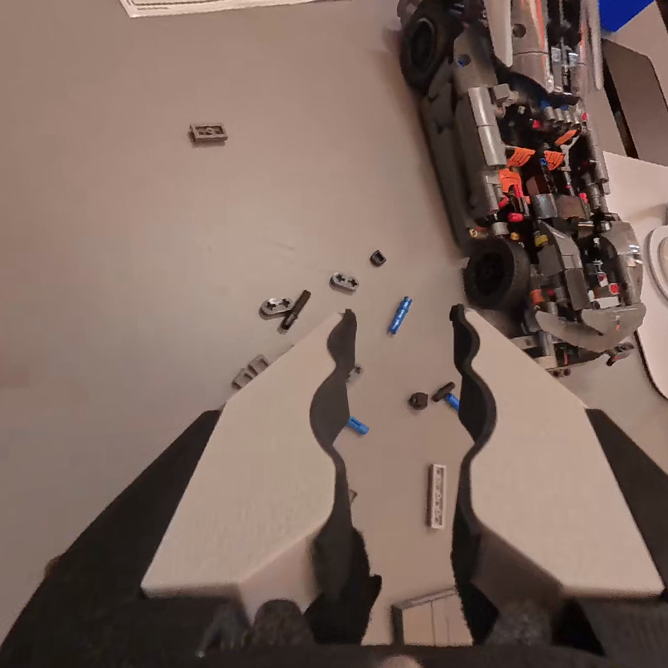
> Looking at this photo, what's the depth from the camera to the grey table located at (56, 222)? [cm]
Estimated at 22.0 centimeters.
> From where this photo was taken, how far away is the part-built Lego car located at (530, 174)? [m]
The depth is 0.307 meters.
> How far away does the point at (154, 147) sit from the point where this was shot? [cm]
Maybe 24.7 centimeters.
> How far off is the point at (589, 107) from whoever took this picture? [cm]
41.2 centimeters or so.
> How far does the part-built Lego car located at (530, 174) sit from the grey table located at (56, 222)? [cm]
Somewhere around 26.8 centimeters.
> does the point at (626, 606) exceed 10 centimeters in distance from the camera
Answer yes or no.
No
